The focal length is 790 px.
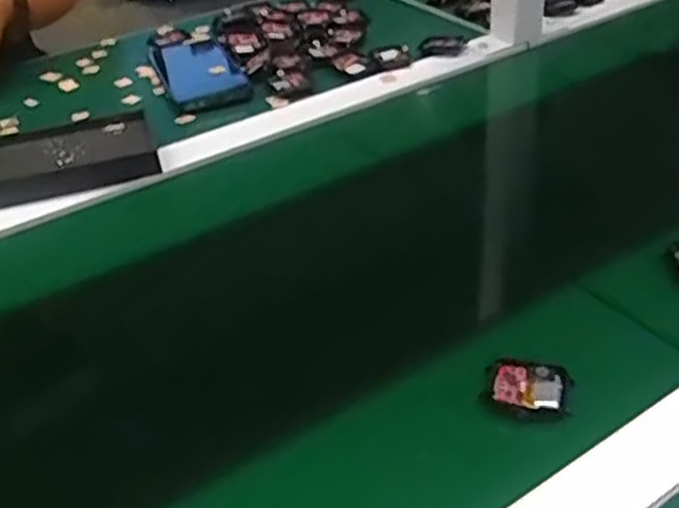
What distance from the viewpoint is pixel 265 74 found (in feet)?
2.584

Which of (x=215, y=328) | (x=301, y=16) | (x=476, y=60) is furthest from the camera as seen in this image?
(x=301, y=16)

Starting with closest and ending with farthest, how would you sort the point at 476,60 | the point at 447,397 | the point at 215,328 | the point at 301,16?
the point at 447,397 < the point at 215,328 < the point at 476,60 < the point at 301,16

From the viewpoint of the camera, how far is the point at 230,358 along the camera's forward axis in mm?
743

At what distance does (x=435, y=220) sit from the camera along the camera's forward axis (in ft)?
3.144

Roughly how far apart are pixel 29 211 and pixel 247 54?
0.311 m

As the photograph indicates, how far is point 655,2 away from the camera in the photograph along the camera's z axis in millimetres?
996

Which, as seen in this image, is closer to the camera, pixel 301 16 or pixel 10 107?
pixel 10 107

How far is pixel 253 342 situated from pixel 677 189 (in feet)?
3.292

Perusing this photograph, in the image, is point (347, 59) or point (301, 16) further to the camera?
point (301, 16)

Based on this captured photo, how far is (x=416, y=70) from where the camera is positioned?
2.625 ft

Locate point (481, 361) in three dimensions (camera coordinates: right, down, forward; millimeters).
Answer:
(82, 62, 455)

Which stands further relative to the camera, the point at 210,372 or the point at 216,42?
the point at 216,42

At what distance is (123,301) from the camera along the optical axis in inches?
29.25

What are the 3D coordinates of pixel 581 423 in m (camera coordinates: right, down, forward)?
(0.130, 0.091, 0.420)

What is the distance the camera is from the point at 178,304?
29.29 inches

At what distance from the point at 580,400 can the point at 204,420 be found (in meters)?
0.413

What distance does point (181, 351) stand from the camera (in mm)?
748

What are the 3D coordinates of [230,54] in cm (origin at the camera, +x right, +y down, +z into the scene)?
(-11.6, -21.2, 83.2)

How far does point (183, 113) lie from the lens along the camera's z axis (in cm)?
73.9

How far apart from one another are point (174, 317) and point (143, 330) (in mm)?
31

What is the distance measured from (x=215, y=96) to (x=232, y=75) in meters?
0.036

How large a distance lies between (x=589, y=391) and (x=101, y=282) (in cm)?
47.5
